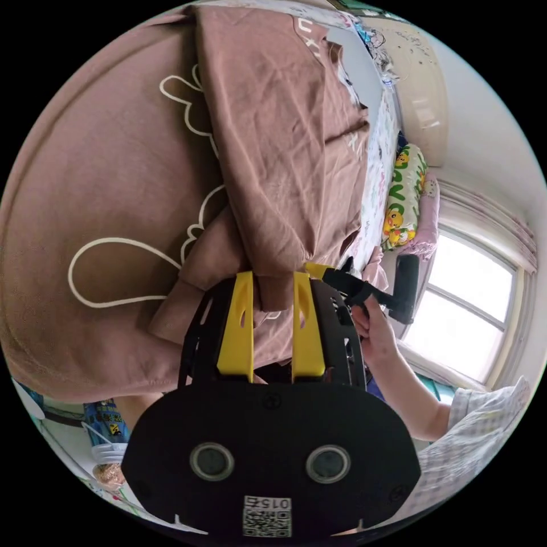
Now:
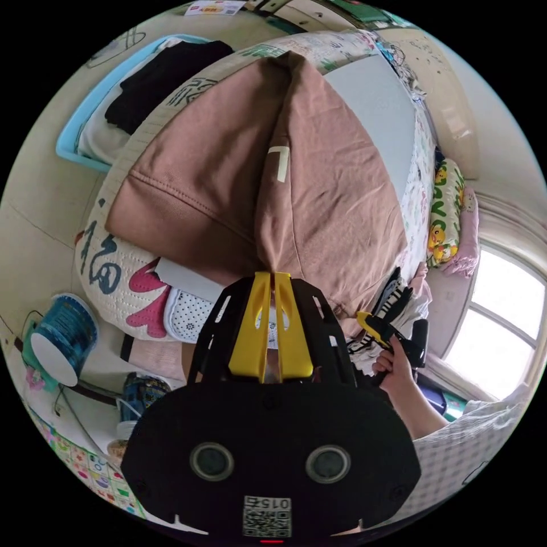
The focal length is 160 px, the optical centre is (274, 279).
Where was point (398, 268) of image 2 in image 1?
[351, 257]
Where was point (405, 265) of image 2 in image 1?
[359, 253]
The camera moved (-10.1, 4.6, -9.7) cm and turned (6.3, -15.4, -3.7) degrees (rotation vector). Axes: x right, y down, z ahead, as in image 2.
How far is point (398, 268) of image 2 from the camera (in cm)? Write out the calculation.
Same point in image 1: (351, 257)
Lens distortion: too large to triangulate
Depth ≈ 53.9 cm
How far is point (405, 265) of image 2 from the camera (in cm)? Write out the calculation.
Same point in image 1: (359, 253)
Lens distortion: too large to triangulate
Depth ≈ 62.5 cm
